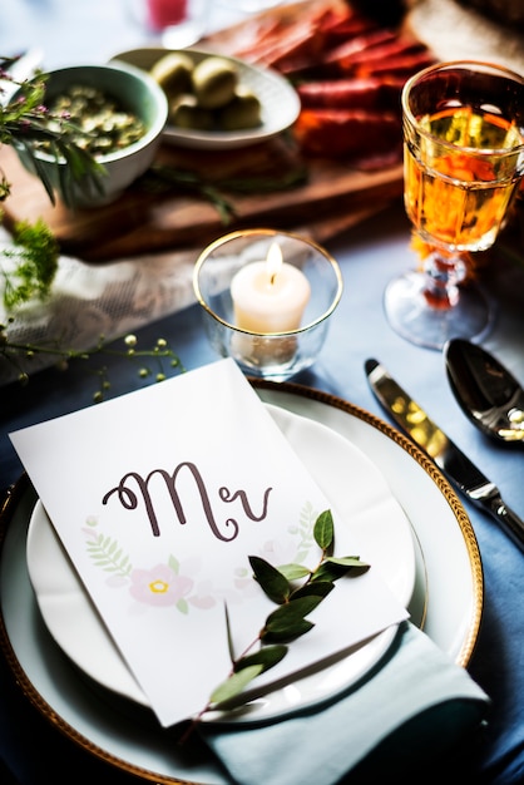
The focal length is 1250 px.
Which is further into the scene, the green leafy sprig near (286, 616) or the small bowl with green dip near (98, 129)?
the small bowl with green dip

In this picture, how far from the camera is the place card near (191, 532)?
roughly 0.676 m

Which one is more distant from the lens: the glass votive holder or the white plate near (351, 508)?
the glass votive holder

is the place card near (191, 532) thinner than 0.2 m across
yes

Could you tell me the width of the glass votive holder?
roughly 0.095 m

Edge to edge, how wide is the small bowl with green dip near (98, 129)?
roughly 0.110 m

